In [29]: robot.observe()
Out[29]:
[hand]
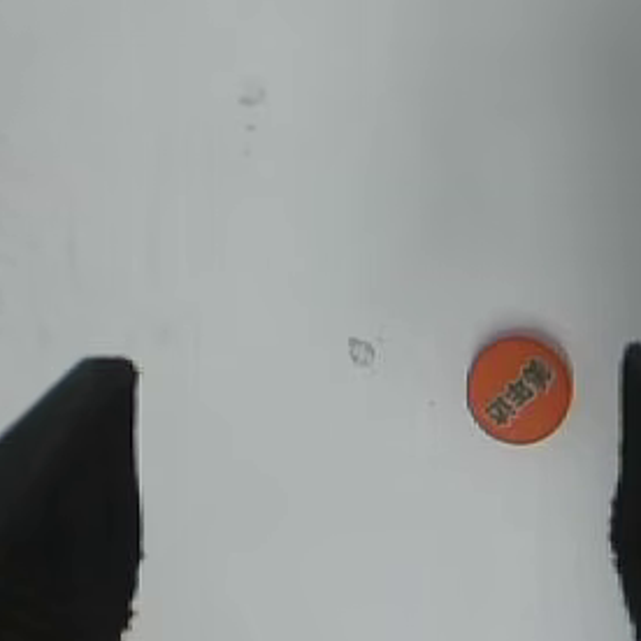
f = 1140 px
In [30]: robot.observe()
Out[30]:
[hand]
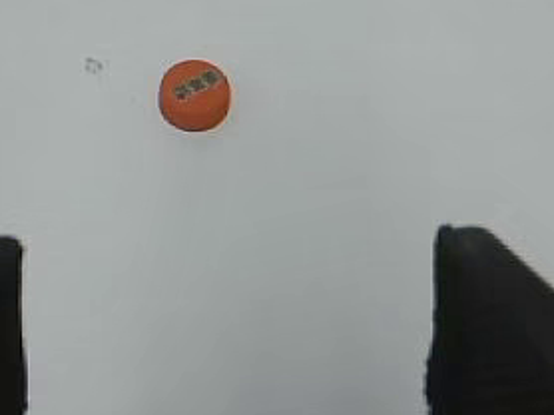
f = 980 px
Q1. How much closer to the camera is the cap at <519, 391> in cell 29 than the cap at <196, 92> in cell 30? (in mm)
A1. 83 mm

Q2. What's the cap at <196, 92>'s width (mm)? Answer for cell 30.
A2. 28 mm

